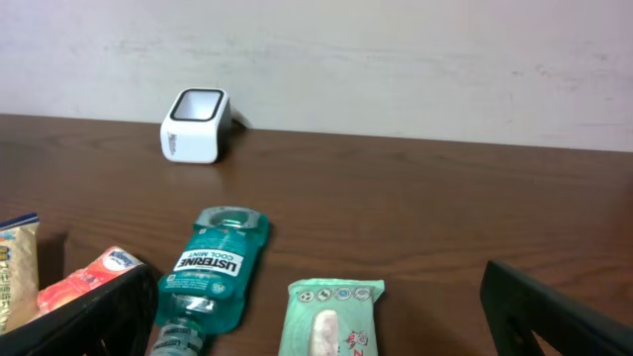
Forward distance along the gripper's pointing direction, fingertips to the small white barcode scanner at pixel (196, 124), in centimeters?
Roughly 39.2 cm ahead of the tips.
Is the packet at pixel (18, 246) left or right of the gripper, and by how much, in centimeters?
Something like 26.5 cm left.
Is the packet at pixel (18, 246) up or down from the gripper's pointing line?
You'd move down.
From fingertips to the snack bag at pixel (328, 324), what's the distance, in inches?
Distance is 6.1 in.
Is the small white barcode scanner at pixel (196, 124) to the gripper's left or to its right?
Left, that's it.
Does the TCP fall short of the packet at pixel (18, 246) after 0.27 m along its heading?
no
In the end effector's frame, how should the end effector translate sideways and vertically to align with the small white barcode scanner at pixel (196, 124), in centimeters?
Move 17.7 cm left and 5.5 cm down.
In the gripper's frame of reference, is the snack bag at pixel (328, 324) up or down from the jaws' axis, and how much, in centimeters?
The gripper should go 12.2 cm down.
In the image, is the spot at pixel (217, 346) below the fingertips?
Yes.
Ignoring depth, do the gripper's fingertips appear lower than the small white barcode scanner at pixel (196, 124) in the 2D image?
Yes.
